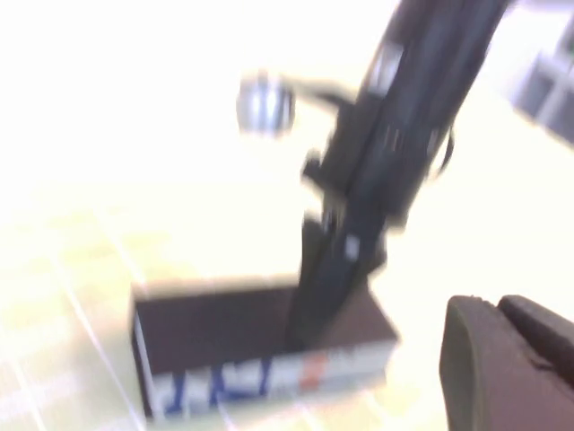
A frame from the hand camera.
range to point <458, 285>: 18.0 inches
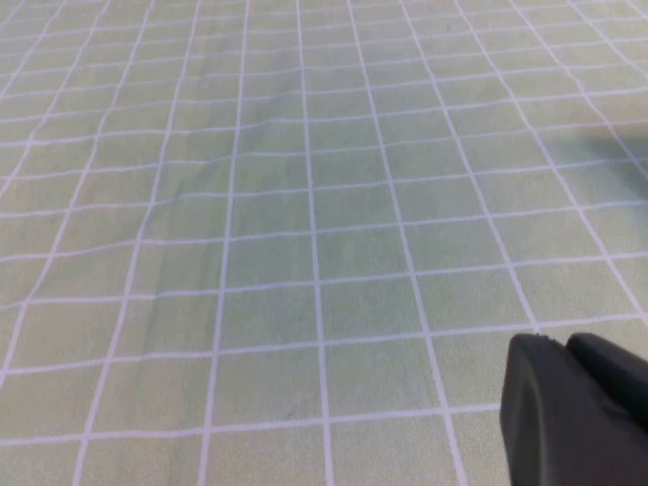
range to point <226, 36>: 23.8 inches
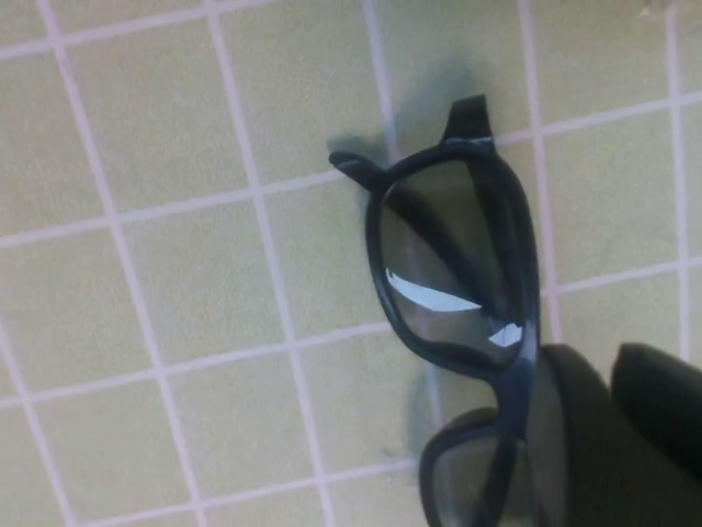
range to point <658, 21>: 7.2 inches
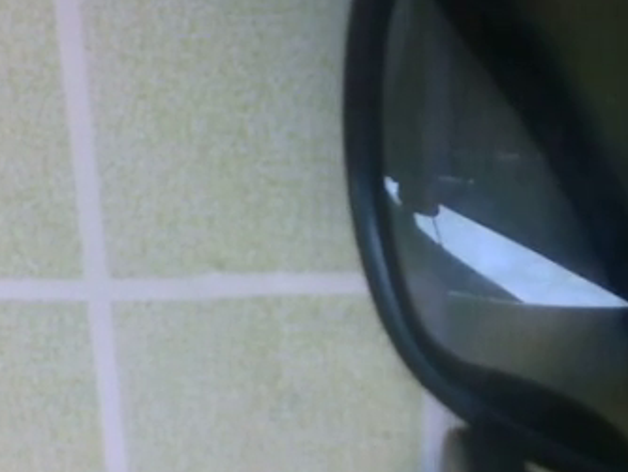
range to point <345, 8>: 4.9 inches
